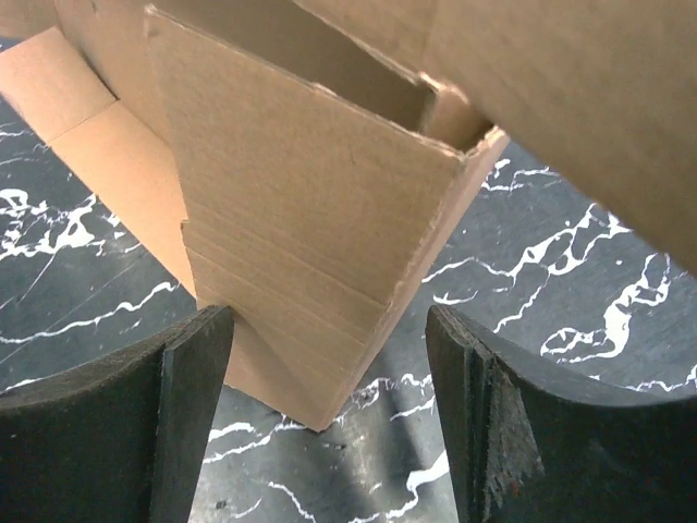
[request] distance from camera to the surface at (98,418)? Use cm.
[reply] 7.4cm
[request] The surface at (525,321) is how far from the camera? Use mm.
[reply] 251mm
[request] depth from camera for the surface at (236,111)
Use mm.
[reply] 88mm
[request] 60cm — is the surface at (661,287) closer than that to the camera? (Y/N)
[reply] Y
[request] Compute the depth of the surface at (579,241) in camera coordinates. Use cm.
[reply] 27.6cm
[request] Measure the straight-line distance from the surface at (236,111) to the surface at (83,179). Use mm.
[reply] 245mm
